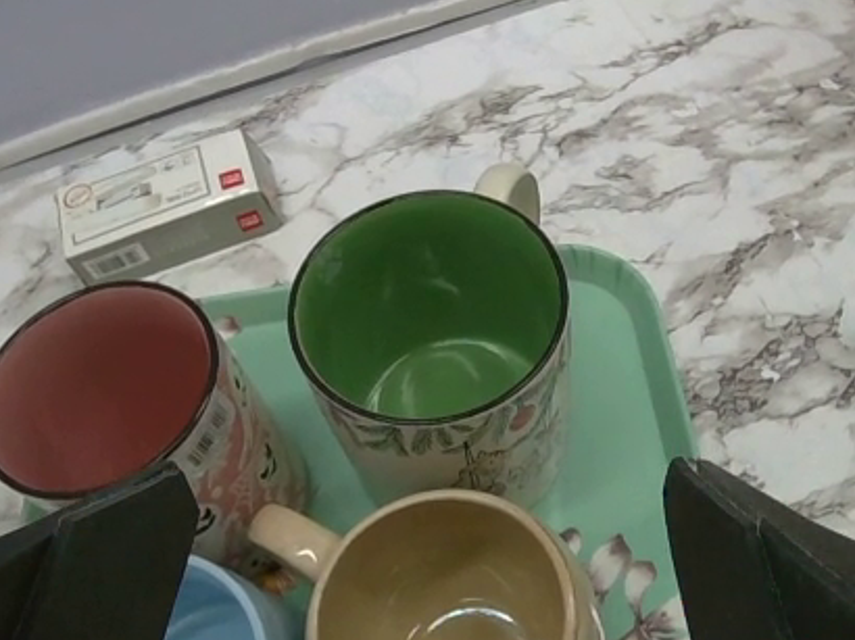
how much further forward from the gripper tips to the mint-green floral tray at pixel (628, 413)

15.0 cm

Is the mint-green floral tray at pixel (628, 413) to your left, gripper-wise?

no

